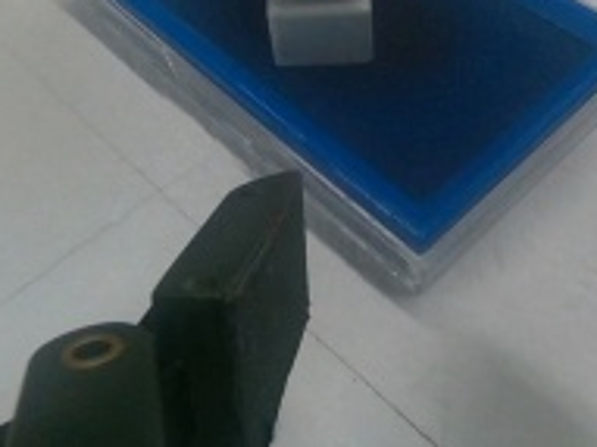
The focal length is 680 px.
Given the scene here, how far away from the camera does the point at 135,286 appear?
15.3cm

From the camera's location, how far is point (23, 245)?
162 mm

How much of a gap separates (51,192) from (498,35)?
0.113 metres

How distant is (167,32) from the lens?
0.573 feet

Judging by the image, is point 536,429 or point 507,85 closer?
point 536,429

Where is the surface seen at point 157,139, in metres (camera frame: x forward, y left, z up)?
(0.175, 0.033, 0.021)

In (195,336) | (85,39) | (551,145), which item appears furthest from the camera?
(85,39)

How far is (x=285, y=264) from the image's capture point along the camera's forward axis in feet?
0.290

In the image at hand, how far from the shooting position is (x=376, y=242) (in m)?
0.143

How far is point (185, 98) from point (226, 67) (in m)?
0.020

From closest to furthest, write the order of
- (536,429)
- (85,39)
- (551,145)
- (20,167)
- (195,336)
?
(195,336), (536,429), (551,145), (20,167), (85,39)

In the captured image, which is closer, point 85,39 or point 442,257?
point 442,257

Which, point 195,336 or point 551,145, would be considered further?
point 551,145

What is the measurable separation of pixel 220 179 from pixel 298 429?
6.3 cm

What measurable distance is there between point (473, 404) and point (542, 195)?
0.053 m

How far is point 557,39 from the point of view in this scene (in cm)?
15.9

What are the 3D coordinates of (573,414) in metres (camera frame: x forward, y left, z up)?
(0.127, -0.053, -0.037)

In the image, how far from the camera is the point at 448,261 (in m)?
0.144

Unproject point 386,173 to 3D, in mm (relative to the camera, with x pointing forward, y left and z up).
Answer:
(144, -19, 11)

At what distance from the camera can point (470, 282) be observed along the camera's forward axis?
0.145 m

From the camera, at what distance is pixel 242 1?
0.583 ft
